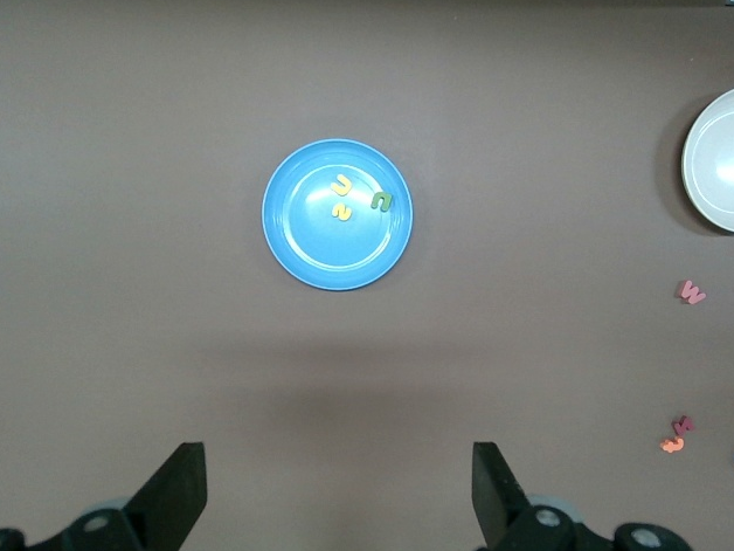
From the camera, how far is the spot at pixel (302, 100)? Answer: I'd estimate 60.8 centimeters.
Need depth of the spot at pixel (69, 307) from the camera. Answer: I'd estimate 62.4 centimeters.
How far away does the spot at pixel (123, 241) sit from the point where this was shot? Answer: I'd estimate 61.8 centimeters.
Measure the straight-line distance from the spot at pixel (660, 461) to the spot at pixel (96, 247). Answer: Roughly 86.6 centimeters.
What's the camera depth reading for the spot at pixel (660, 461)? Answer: Maybe 66.0 centimeters.
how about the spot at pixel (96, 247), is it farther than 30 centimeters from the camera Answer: yes
